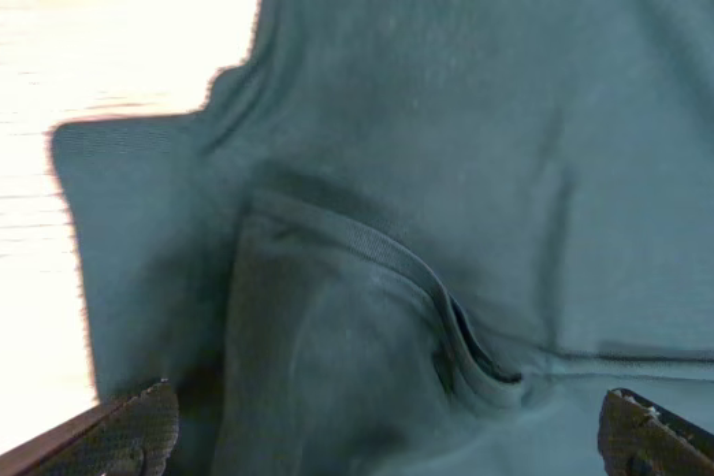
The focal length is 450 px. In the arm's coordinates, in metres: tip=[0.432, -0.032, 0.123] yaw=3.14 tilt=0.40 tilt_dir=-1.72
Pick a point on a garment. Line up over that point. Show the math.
Garment: at (473, 223)
Going straight down, the gripper lands at: (373, 300)
Error right in the picture ≈ 0.050 m
Error up in the picture ≈ 0.038 m
Picture right, in the arm's axes = (cos(yaw), sin(yaw)) = (cos(3.14), sin(3.14)) = (-1.000, 0.002)
Picture up, in the arm's axes = (-sin(yaw), cos(yaw)) = (-0.002, -1.000)
Move = error right × picture right + error up × picture up = 0.050 × (-1.000, 0.002) + 0.038 × (-0.002, -1.000) = (-0.050, -0.038) m
Target = tip + move = (0.432, -0.032) + (-0.050, -0.038) = (0.382, -0.070) m
Distance to move = √((-0.050)² + (-0.038)²) = 0.063 m
Already lined up (within 0.02 m)? 0.063 ≥ 0.02, so no
